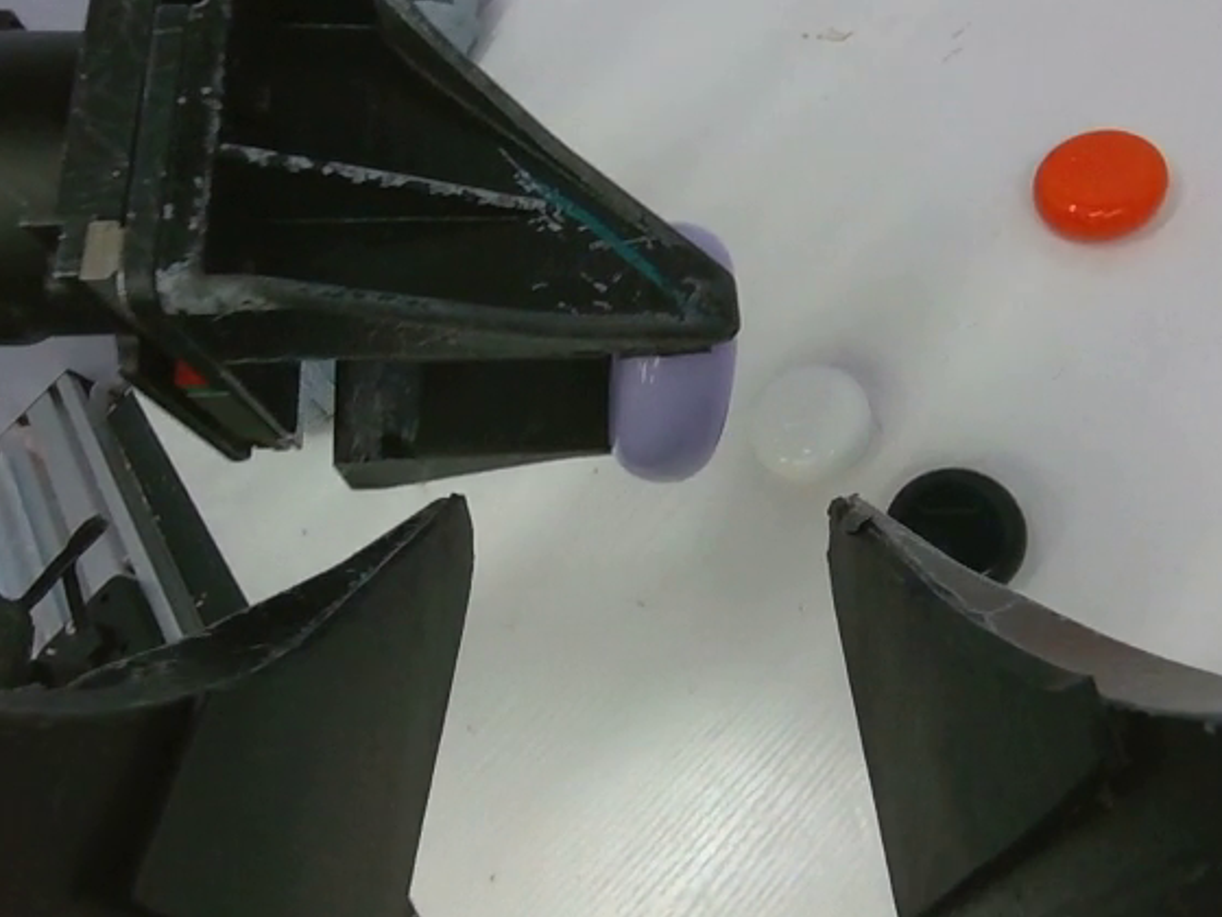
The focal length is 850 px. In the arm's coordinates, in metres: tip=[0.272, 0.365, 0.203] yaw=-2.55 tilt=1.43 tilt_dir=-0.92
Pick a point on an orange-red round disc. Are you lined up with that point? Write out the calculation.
Orange-red round disc: pixel (1103, 184)
Spot straight below the gripper: (852, 712)
Offset right in the picture: about 0.127 m
Offset up in the picture: about 0.186 m
Picture right, in the arm's axes = (cos(yaw), sin(yaw)) = (cos(-2.55), sin(-2.55)) = (-0.830, -0.558)
Picture up, in the arm's axes = (-sin(yaw), cos(yaw)) = (0.558, -0.830)
Move = offset right * picture right + offset up * picture up = 0.127 * (-0.830, -0.558) + 0.186 * (0.558, -0.830) = (-0.002, -0.225) m
New position = tip + move = (0.272, 0.365) + (-0.002, -0.225) = (0.270, 0.140) m
Length of the move = sqrt((-0.002)^2 + (-0.225)^2) = 0.225 m
Lined up (within 0.02 m)? 0.225 >= 0.02, so no
